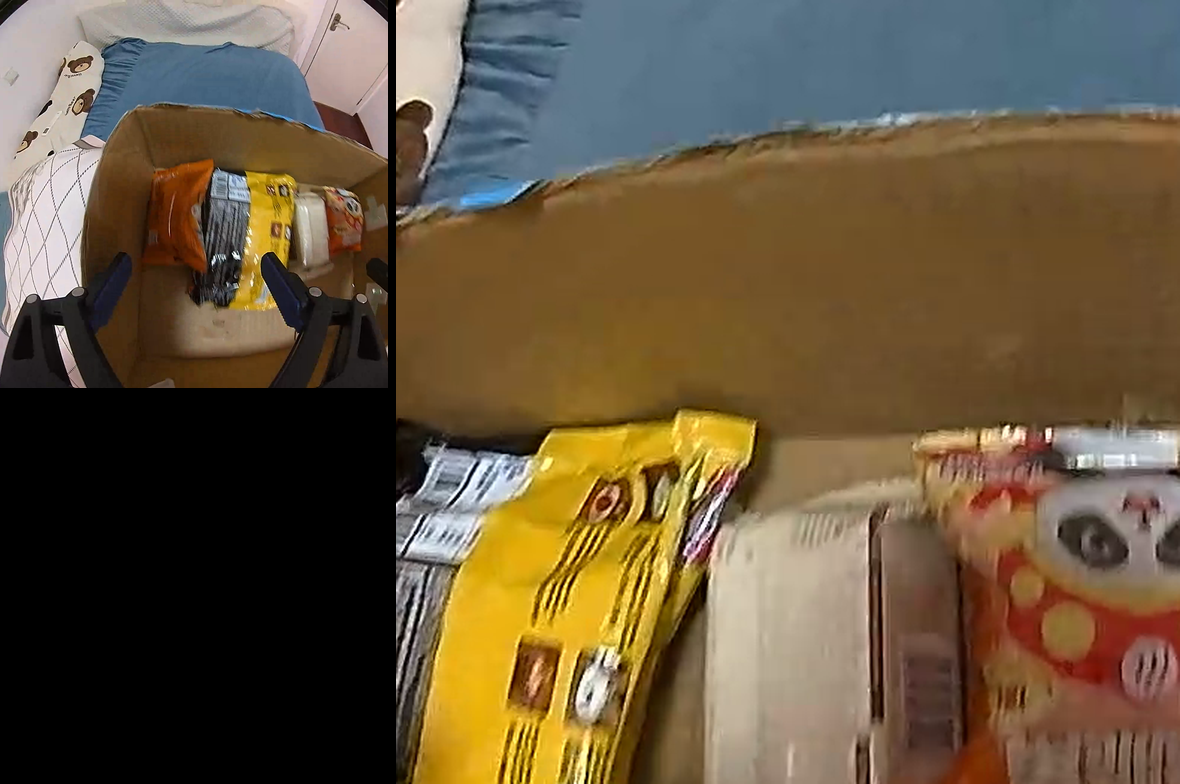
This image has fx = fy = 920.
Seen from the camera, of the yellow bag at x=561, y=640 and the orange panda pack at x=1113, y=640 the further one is the yellow bag.
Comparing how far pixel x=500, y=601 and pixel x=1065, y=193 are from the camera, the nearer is pixel x=1065, y=193.
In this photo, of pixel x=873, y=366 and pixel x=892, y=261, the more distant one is pixel x=873, y=366.
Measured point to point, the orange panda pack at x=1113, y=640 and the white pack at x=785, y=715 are 0.07 metres apart.
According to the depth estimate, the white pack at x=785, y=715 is 0.18 metres from the camera.
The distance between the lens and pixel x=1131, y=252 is 0.16 metres.
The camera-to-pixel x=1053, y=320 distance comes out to 0.18 metres.
